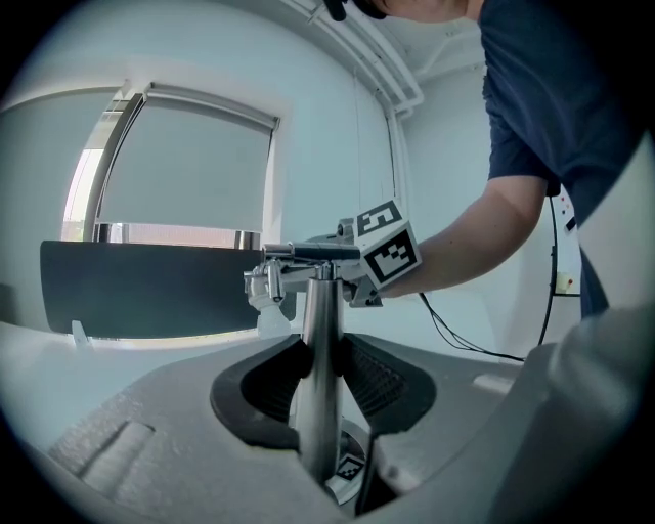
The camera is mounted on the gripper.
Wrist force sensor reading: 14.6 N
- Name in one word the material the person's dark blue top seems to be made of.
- Fabric
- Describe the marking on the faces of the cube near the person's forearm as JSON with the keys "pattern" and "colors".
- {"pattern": "blocky square fiducial marker", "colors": ["black", "white"]}
- For this image, is pixel (292,226) less than 100 cm away from the camera? Answer in JSON.
- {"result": true}
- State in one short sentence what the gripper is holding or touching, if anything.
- The gripper's dark fingers are closed around an upright, shiny metal post.
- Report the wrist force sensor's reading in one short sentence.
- The wrist force sensor reads 14.6 N.
